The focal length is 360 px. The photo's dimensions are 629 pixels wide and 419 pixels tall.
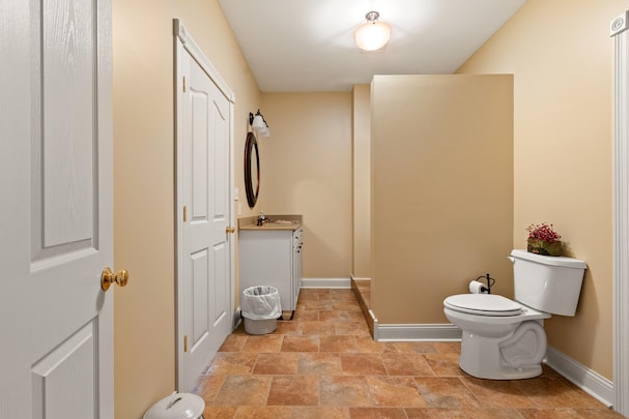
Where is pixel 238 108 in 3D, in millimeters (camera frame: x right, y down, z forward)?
(-702, -942, 3334)

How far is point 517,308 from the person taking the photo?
221cm

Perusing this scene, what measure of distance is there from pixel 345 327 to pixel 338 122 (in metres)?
2.64

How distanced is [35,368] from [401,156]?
261 centimetres

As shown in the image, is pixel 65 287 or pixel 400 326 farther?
pixel 400 326

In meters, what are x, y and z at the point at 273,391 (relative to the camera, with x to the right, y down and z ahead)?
(-0.24, 1.04, 2.07)

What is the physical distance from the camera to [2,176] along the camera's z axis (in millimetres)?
587

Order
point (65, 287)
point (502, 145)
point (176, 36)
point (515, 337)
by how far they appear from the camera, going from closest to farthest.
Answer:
point (65, 287), point (176, 36), point (515, 337), point (502, 145)

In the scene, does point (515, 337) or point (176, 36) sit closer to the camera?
point (176, 36)

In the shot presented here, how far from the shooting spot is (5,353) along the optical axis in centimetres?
59

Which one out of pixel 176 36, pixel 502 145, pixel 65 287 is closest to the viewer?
pixel 65 287

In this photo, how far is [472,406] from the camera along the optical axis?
1942 mm

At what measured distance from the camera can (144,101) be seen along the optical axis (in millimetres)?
1510

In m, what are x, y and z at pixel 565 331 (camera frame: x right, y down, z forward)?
(1.58, 0.77, 2.32)

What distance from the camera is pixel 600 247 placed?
201 centimetres

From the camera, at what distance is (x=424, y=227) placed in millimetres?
2892

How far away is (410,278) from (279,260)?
1167 millimetres

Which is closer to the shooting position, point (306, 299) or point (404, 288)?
point (404, 288)

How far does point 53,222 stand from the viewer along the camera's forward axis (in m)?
0.73

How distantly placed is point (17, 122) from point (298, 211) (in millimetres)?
4102

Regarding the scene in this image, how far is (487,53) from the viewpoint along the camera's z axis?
3248mm

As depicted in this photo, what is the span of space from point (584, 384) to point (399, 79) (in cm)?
233

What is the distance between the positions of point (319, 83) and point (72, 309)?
3989 millimetres
